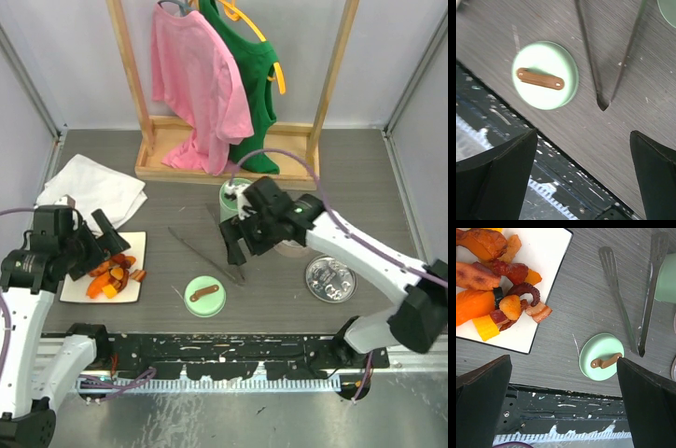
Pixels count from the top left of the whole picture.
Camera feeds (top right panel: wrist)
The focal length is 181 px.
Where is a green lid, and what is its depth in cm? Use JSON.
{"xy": [546, 75], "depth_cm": 27.0}
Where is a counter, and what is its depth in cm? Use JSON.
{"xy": [661, 91], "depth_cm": 26.0}
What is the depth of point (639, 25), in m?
0.238
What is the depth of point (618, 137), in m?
0.304
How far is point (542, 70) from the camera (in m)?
0.273
